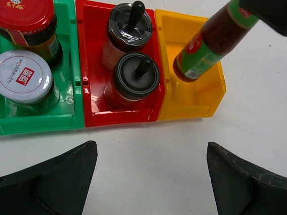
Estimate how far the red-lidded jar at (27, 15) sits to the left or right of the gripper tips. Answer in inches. I'd say 5.0 inches to the left.
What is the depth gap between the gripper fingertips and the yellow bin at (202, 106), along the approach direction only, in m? 0.181 metres ahead.
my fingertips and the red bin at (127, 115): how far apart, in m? About 0.180 metres.
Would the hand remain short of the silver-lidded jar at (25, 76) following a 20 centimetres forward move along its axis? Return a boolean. False
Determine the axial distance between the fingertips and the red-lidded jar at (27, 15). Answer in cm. 12.8 centimetres forward.
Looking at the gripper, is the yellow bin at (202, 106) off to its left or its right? Confirmed: right.
